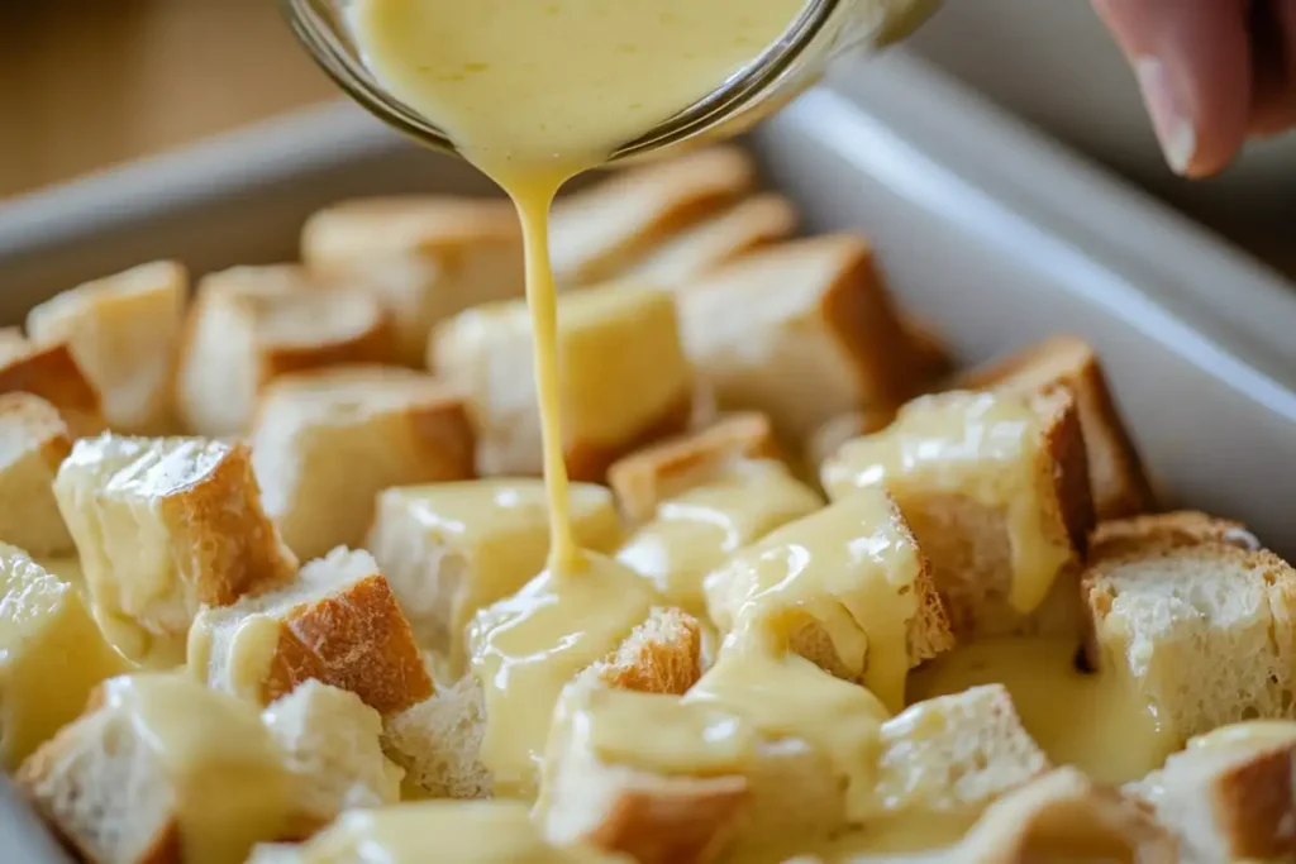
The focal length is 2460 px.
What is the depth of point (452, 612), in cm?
33.7
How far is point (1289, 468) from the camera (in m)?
0.34
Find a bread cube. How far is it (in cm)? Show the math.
Location: (591, 383)
Edge pixels: (438, 373), (690, 371)
Apparent size = sqrt((690 - 438)^2 + (373 - 371)^2) = 252 px
Actual size: about 3.8 cm
Distance from the camera = focal length * actual size / apparent size = 2460 * 3.8 / 252 = 37.1 cm
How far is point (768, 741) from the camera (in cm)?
28.6
